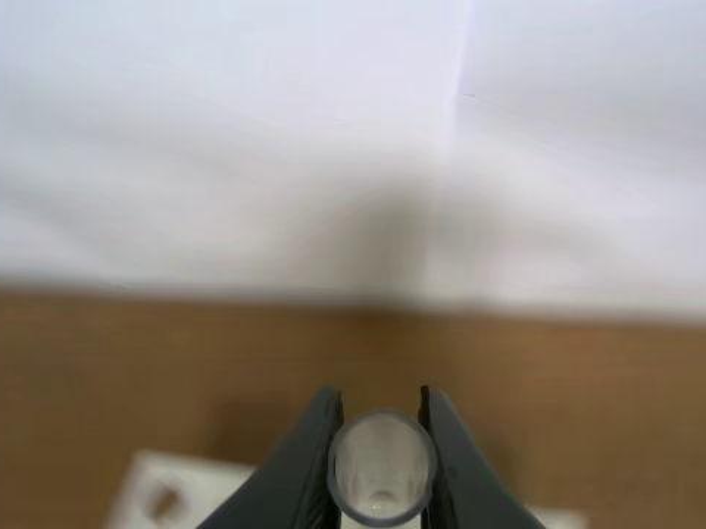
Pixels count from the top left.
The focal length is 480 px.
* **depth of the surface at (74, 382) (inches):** 12.7
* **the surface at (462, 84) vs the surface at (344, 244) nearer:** surface at (462, 84)
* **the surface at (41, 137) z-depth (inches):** 10.5
